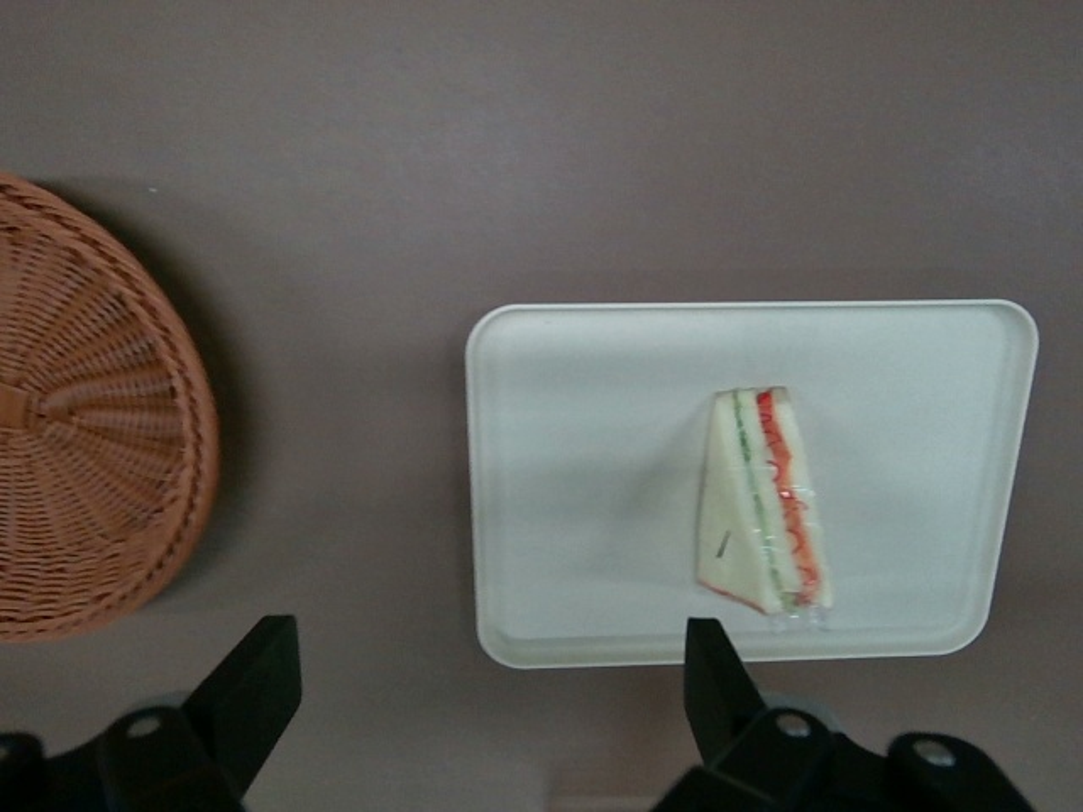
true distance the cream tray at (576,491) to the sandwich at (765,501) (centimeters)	12.9
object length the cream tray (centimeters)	38.5
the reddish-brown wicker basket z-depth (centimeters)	43.1
